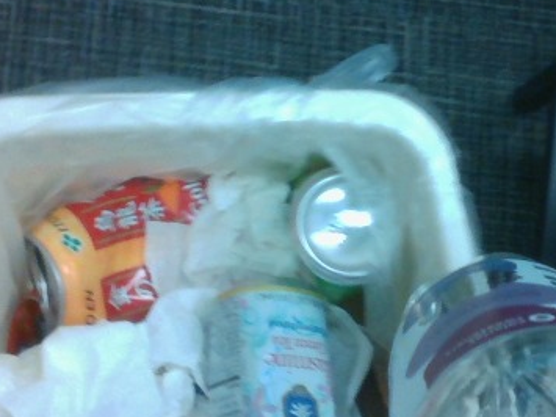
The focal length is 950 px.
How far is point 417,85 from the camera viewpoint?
796 mm

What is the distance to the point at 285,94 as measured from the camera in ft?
1.304

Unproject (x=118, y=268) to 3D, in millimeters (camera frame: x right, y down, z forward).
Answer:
(-80, 30, 487)

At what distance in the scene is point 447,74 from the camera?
31.60 inches

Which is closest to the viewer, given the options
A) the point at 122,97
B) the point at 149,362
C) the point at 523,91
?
the point at 122,97

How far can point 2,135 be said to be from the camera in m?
0.384

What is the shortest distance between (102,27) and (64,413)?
41.7 centimetres

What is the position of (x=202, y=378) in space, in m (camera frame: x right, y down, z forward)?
(-0.036, 0.082, 0.469)

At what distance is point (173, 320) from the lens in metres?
0.472

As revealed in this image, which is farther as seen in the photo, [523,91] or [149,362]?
[523,91]

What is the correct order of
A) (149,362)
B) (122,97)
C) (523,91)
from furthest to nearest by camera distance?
(523,91) > (149,362) > (122,97)

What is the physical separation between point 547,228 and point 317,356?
0.281m

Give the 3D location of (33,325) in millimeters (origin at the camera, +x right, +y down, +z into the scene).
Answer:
(-119, 57, 484)

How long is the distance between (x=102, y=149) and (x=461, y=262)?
0.161m

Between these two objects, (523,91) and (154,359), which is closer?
(154,359)

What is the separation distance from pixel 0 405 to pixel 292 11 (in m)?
0.484

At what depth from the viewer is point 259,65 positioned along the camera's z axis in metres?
0.792

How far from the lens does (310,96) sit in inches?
15.66

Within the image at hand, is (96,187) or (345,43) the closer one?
(96,187)

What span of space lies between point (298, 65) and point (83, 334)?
412mm

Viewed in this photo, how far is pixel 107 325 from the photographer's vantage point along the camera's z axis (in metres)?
0.457

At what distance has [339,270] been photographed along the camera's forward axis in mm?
446

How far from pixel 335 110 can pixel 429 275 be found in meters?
0.087
